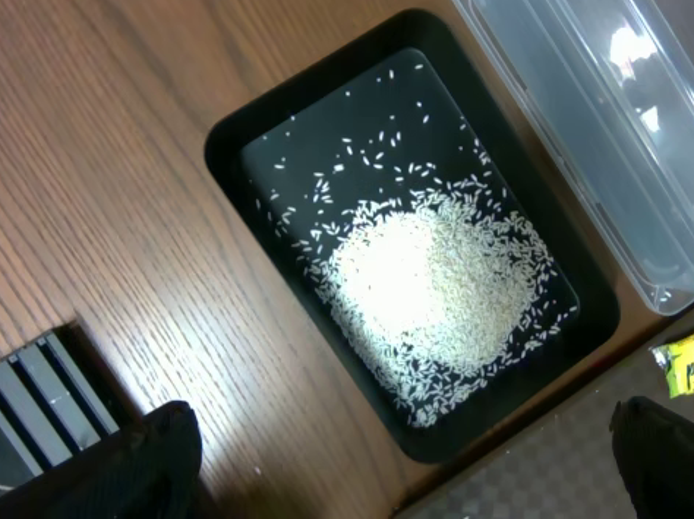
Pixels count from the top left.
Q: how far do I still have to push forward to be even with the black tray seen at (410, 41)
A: The black tray seen at (410, 41): 314 mm.
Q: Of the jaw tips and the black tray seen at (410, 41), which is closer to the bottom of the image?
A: The jaw tips are nearer the bottom of the image than the black tray seen at (410, 41).
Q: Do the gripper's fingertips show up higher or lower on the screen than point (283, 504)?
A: The gripper's fingertips are higher in the photo.
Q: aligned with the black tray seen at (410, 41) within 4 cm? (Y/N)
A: N
